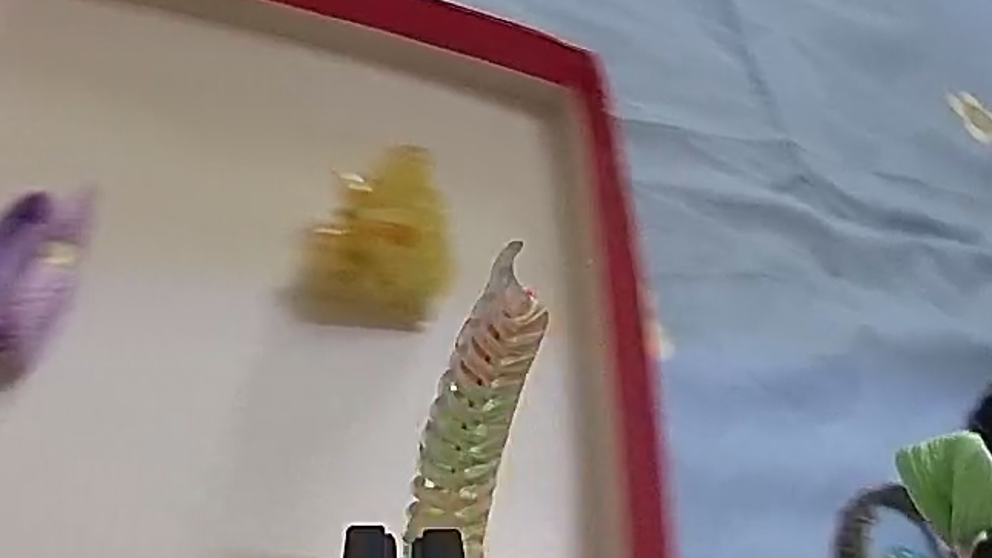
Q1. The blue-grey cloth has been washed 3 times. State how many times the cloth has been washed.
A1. 3 times

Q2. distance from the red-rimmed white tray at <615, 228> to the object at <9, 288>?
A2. The object at <9, 288> lies at a distance from the red-rimmed white tray at <615, 228> of about 168 mm.

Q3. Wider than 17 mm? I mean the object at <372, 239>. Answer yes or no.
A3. Yes

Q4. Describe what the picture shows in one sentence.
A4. A gripper is over a red-rimmed white tray holding blurry yellow and purple objects, with a translucent ridged object at its fingertips and a wrinkled blue-grey cloth beyond the tray.

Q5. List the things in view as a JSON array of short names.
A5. ["white tray with a red rim", "blurry yellow object", "blurry purple object", "translucent ridged object with a curved tip", "black gripper fingertips", "blue-grey cloth", "green leaf-like object", "small pale object on the cloth"]

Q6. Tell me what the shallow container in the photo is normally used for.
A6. It is normally used for holding or storing small items together.

